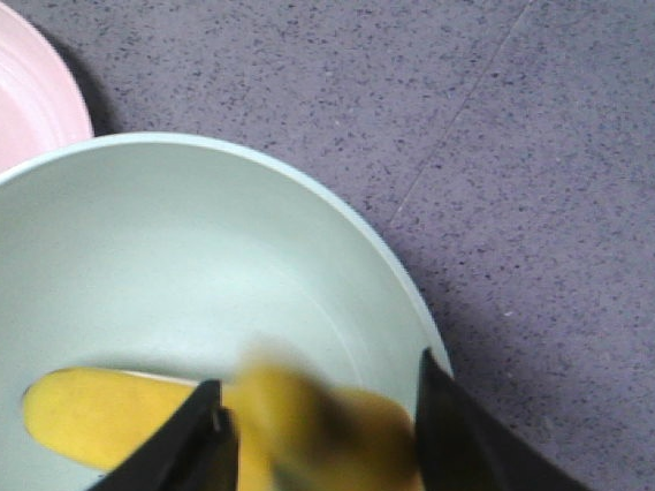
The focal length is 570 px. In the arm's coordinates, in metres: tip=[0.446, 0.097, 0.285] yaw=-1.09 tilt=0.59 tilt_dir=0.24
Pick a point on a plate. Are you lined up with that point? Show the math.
Plate: at (15, 103)
Where the gripper would land: (327, 419)
Gap right in the image ~ -0.122 m
Gap up in the image ~ 0.142 m
Image right, in the arm's axes = (cos(yaw), sin(yaw)) = (cos(-1.09), sin(-1.09)) = (0.462, -0.887)
Image up, in the arm's axes = (-sin(yaw), cos(yaw)) = (0.887, 0.462)
Move = gap right * image right + gap up * image up = -0.122 * (0.462, -0.887) + 0.142 * (0.887, 0.462) = (0.070, 0.174) m
Goal = tip + move = (0.446, 0.097) + (0.070, 0.174) = (0.516, 0.271) m
Distance to move = sqrt(0.070**2 + 0.174**2) = 0.188 m
Lined up (within 0.02 m)? 0.188 >= 0.02, so no
